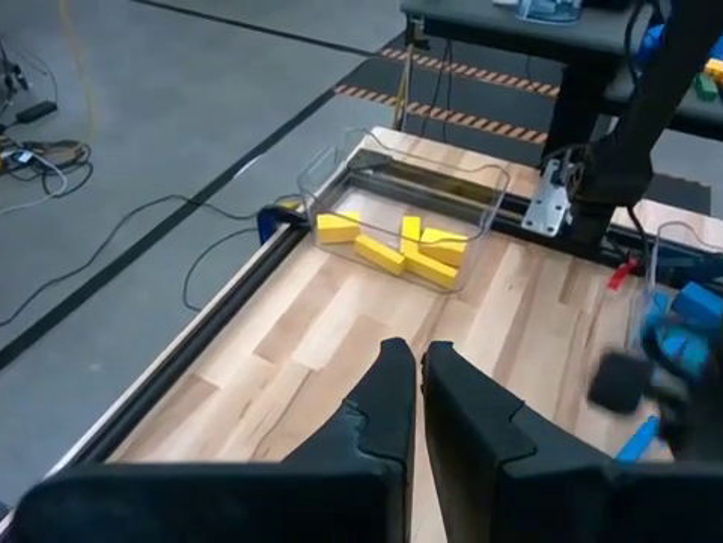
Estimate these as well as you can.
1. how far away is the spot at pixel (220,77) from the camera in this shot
around 302.5 centimetres
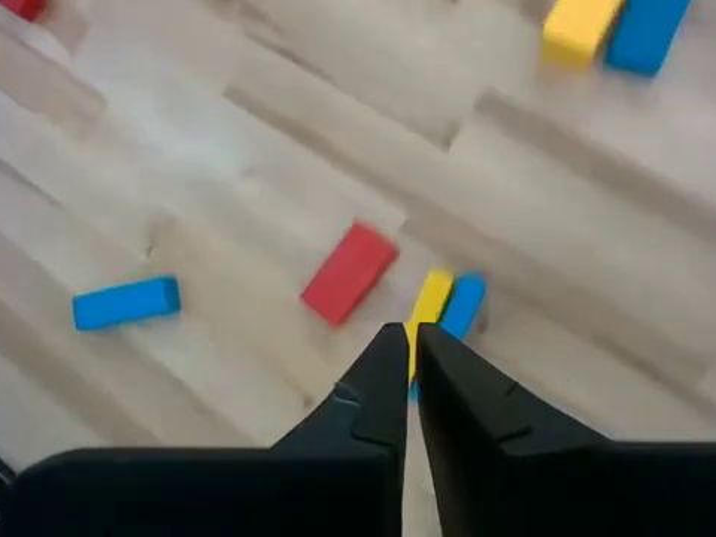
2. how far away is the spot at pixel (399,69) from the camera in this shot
around 30.1 centimetres
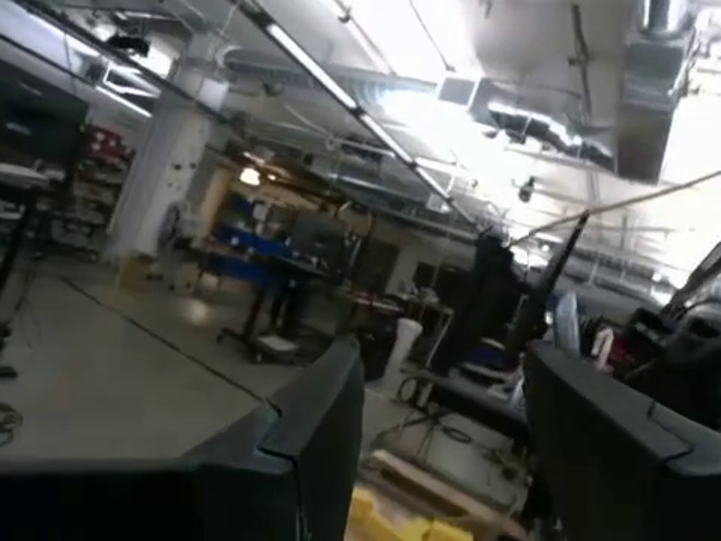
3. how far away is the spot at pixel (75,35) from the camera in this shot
around 472.1 centimetres
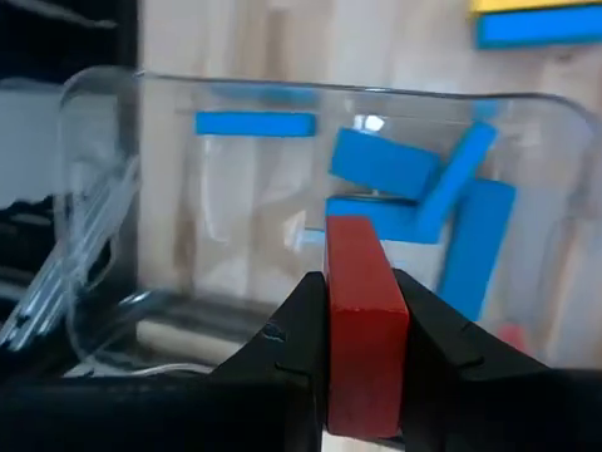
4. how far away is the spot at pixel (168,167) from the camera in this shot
around 31.9 centimetres
